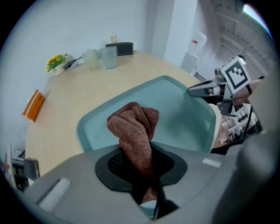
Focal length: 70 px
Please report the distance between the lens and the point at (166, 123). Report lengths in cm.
about 14 cm
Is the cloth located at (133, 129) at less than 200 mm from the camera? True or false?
true
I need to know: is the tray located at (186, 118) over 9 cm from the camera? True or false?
true
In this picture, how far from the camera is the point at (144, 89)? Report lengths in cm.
about 19 cm
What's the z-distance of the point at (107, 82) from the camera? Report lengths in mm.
about 208 mm
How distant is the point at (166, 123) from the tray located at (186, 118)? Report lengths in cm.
about 6 cm
